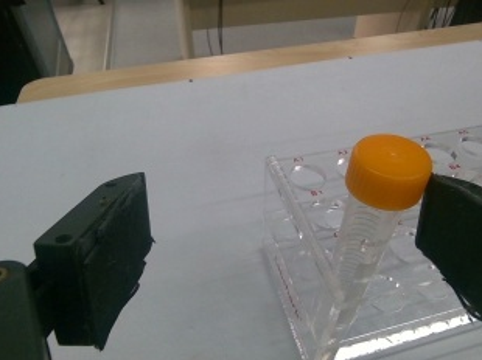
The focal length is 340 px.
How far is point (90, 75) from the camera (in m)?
0.43
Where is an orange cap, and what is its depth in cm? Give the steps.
Location: (389, 169)
Edges: (349, 159), (425, 184)
Apparent size = √((425 − 349)² + (184 − 159)²) = 80 px
True size ≈ 2.0 cm
Distance from the camera = focal length × true size ÷ apparent size = 340 × 2.0 ÷ 80 = 8.5 cm
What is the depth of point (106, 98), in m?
0.35
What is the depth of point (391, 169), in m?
0.09
